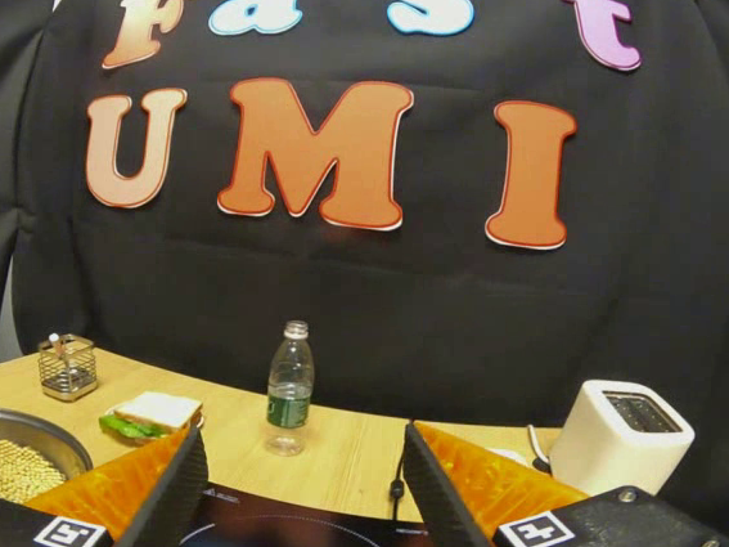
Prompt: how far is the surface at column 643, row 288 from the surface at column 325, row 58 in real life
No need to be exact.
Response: 75 cm

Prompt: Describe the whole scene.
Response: A wooden table holds a metal bowl of small yellowish pieces, a sandwich, a wire holder, a clear plastic bottle and a white toaster, with a black cooktop at the front. Behind it hangs a black cloth with large colourful letters spelling "Fast UMI". Two orange gripper fingers reach in from the bottom of the view.

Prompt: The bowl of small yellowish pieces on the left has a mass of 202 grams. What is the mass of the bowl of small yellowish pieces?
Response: 202 grams

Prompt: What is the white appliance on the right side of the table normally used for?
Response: Toasting bread

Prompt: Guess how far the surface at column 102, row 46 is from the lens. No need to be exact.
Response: 77 cm

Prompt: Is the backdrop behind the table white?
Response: No, the backdrop is black.

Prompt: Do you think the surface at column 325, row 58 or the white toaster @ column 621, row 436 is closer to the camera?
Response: The white toaster @ column 621, row 436

